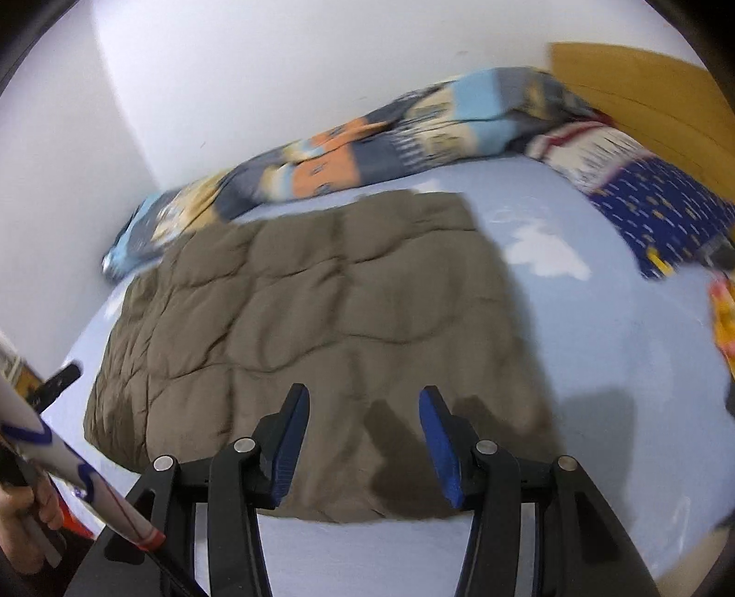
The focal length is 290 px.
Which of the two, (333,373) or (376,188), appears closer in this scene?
(333,373)

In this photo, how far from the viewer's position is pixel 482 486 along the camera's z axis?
2.32 inches

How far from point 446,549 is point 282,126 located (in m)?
1.291

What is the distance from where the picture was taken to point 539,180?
1.658 feet

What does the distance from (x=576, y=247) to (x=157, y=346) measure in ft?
1.750

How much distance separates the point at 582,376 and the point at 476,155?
0.613 meters

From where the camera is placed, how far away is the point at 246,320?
0.216 m

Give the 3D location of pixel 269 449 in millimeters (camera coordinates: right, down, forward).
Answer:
(-28, 43, 71)

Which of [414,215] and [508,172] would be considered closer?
[414,215]

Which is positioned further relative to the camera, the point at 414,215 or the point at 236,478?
the point at 414,215

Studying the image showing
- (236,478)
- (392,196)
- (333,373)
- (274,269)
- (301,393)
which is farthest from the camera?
(392,196)

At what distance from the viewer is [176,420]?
17.4 cm

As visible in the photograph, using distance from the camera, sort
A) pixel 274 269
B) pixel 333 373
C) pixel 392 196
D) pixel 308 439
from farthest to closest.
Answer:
pixel 392 196 → pixel 274 269 → pixel 333 373 → pixel 308 439

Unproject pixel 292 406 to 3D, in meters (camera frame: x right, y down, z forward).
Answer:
(-0.028, 0.039, 0.097)

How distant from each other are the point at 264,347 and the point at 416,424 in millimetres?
120

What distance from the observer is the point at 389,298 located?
208 millimetres

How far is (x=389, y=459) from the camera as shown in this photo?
14.4 cm

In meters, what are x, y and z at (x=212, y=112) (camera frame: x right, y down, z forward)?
(-0.656, -0.816, 0.905)

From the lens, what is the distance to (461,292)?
0.203 m

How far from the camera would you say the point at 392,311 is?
0.660ft

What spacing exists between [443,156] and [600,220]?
15.51 inches

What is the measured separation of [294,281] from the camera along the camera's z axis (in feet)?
0.773

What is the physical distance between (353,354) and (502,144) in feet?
2.275
